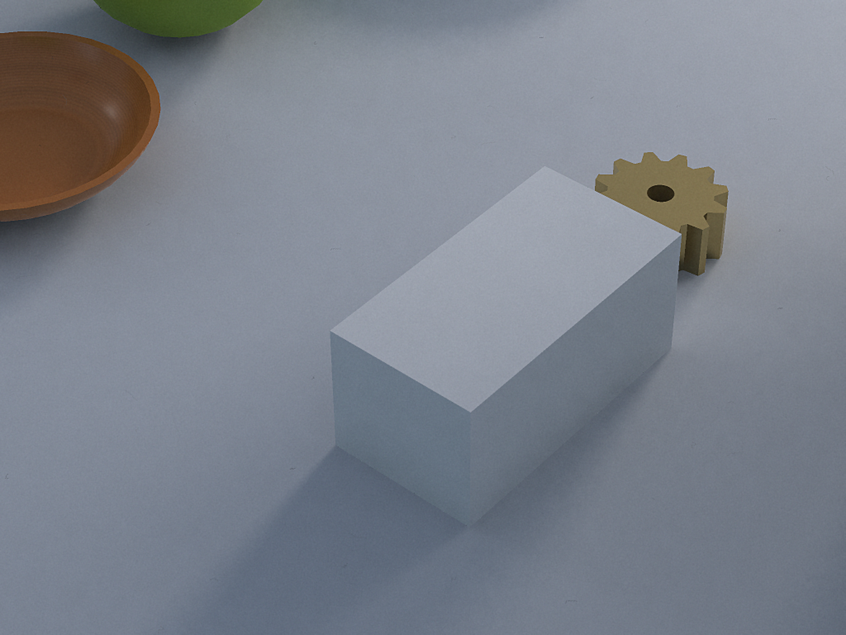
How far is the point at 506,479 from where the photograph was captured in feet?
1.902

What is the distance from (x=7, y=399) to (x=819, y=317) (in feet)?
0.779

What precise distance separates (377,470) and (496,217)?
0.079 metres

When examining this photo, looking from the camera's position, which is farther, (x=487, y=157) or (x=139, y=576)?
(x=487, y=157)

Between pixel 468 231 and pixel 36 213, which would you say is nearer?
pixel 468 231

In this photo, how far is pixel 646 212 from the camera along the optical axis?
25.38 inches

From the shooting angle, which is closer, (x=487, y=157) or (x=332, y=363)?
(x=332, y=363)

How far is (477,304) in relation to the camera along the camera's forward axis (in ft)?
1.893

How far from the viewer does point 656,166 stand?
26.04 inches

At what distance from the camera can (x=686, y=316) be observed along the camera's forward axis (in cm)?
63.7

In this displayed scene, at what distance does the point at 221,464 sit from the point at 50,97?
0.177m

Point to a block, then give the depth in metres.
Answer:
(504,342), 0.566 metres

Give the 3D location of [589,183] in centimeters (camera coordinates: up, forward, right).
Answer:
(4.3, 68.5, 5.3)

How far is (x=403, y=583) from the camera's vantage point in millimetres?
561

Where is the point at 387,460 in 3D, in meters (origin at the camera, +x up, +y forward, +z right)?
(-0.039, 0.585, -0.010)

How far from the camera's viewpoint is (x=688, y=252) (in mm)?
647

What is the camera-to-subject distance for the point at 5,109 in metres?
0.709

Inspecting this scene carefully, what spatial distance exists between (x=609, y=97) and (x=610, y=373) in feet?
0.483
